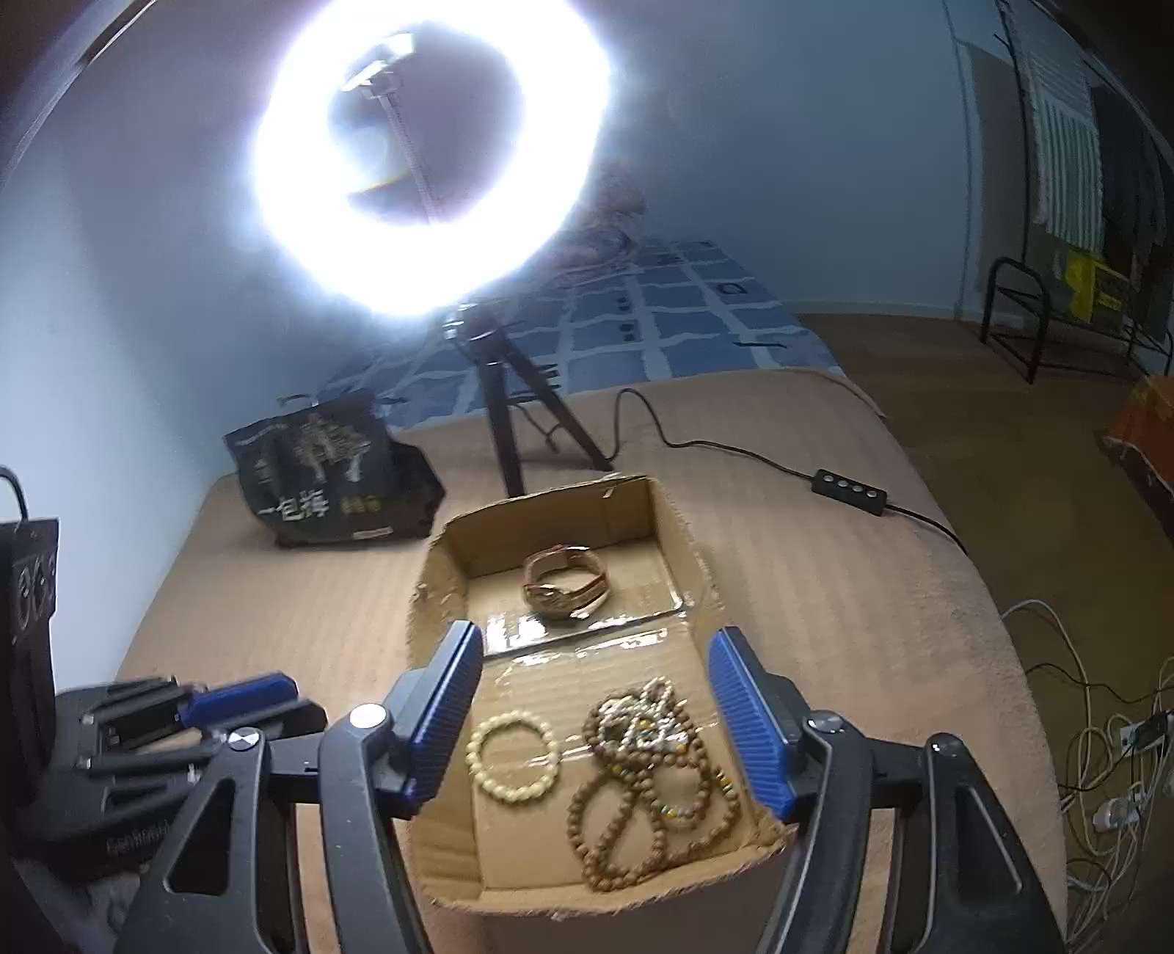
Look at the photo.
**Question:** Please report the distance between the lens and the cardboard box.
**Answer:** 8in.

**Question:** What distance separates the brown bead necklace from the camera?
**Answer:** 9in.

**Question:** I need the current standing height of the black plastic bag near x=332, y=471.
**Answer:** 5in.

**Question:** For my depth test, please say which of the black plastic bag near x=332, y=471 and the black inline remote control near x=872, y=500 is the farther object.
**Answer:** The black plastic bag.

